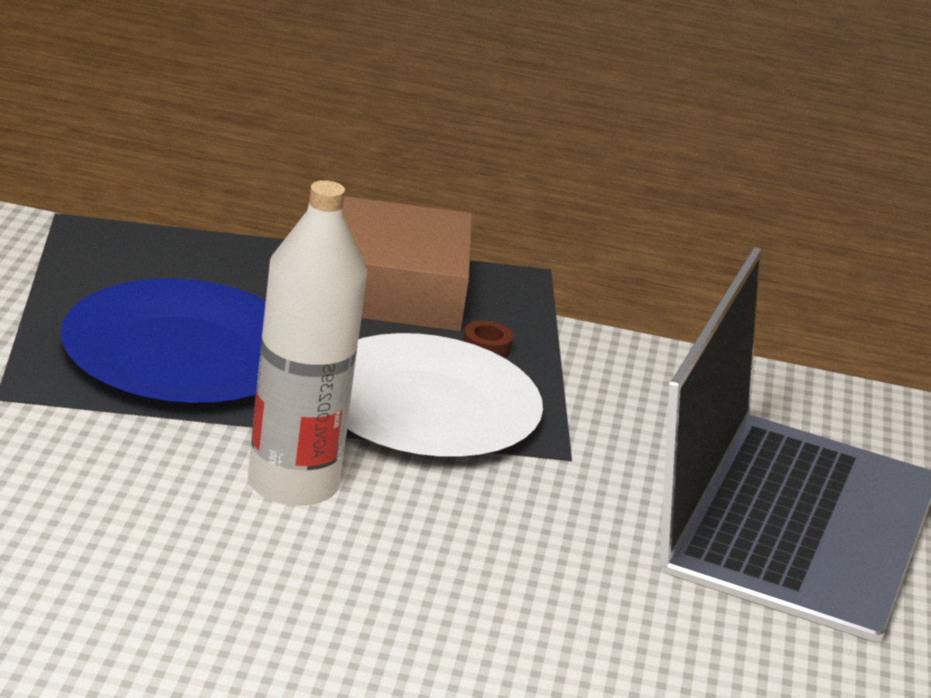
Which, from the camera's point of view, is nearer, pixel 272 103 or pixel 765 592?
pixel 765 592

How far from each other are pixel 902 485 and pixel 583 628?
44.0 centimetres

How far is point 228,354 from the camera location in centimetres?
227.1

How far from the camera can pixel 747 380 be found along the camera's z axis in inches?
88.94

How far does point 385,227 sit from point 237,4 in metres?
2.658

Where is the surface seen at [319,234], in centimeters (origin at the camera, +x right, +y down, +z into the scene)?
(-12.9, -10.1, 194.5)

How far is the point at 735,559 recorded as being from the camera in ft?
6.772

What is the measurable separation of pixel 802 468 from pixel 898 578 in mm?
187

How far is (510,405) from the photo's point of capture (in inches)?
88.52

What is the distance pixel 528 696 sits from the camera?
6.119 feet

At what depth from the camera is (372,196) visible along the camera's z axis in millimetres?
4221

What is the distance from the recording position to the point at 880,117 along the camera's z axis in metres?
4.914

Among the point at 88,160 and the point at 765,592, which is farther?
the point at 88,160

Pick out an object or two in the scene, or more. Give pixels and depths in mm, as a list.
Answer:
- box [412,261]: 2367 mm
- plate [439,396]: 2256 mm

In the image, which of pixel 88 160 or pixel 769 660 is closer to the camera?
pixel 769 660

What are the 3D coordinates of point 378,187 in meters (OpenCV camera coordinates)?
(-0.167, -0.313, 4.260)

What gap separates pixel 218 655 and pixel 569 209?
252.7 cm

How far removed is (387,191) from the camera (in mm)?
4247
